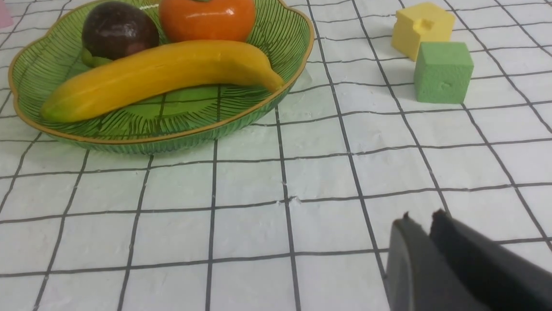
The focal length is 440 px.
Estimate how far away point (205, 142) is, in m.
0.327
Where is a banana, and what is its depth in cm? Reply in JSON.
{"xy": [174, 66], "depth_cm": 35.4}
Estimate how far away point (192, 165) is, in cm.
31.1
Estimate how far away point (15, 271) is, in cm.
25.9
